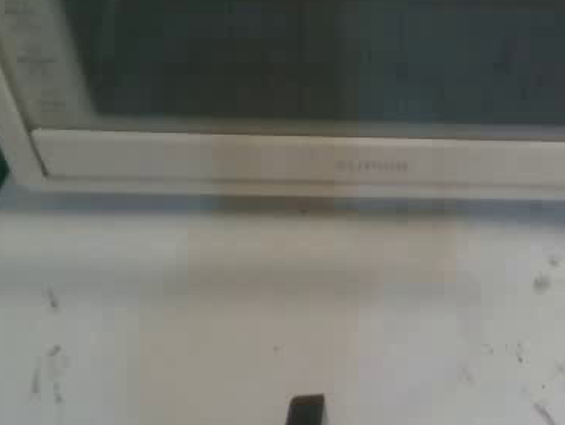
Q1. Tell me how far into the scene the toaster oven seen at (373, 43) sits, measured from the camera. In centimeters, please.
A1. About 49.1 cm

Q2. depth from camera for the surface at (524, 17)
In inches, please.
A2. About 18.6 in

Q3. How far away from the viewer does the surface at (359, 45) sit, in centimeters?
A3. About 49.2 cm

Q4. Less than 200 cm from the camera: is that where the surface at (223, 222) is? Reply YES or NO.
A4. YES

